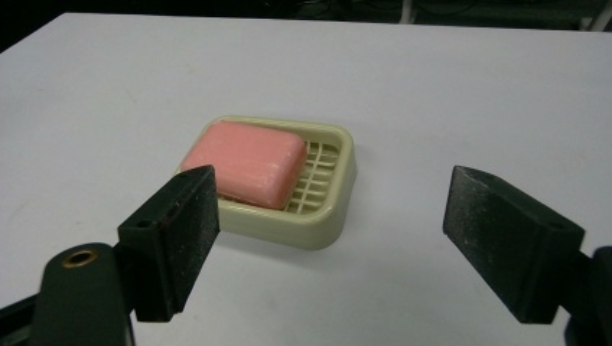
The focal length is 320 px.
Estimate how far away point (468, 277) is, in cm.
18.3
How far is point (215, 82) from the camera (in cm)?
34.5
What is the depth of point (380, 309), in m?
0.181
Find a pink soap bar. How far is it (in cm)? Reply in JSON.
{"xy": [246, 163], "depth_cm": 20.3}
